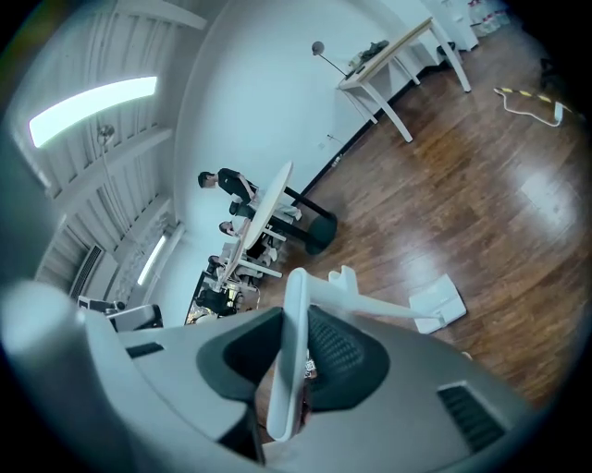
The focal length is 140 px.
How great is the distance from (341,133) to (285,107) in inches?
35.37

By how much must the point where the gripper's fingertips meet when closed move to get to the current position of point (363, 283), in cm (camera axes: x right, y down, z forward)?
(51.0, 31.0, 83.7)

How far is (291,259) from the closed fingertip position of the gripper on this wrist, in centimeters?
197.5

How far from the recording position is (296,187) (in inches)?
98.83

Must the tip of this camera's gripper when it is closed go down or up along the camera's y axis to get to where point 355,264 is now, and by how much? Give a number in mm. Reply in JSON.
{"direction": "down", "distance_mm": 195}

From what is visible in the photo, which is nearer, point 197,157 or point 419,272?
point 419,272

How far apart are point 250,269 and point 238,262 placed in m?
1.031

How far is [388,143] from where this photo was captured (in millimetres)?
1207

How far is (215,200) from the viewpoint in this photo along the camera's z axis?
2.831 metres

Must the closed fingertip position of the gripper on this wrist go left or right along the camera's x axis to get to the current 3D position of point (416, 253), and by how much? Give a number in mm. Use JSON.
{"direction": "right", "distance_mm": 754}

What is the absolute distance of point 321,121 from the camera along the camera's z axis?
166.4 centimetres

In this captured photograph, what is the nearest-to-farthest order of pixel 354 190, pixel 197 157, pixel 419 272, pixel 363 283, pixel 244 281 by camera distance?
pixel 419 272 < pixel 363 283 < pixel 354 190 < pixel 197 157 < pixel 244 281

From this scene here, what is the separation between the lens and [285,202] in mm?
2844

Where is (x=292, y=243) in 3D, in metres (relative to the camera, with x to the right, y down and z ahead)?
(-0.038, 0.148, 2.242)

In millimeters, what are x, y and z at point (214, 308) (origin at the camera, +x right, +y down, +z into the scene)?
(-1584, 1449, 2322)

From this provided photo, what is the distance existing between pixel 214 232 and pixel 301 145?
3217 mm

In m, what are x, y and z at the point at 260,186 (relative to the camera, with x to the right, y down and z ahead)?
(-0.659, -0.916, 2.529)

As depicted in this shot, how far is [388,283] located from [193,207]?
12.984 ft

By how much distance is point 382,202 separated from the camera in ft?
3.503

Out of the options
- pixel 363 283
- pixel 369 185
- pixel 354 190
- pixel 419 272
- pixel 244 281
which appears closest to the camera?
pixel 419 272

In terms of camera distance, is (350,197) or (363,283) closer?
(363,283)

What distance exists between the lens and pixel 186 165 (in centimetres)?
218.2

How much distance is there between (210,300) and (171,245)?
2.304 meters

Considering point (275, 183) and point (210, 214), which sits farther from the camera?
point (210, 214)

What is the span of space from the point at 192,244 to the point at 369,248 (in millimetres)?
5008

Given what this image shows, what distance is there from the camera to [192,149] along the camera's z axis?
1952 mm

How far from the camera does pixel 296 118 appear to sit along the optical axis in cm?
166.2
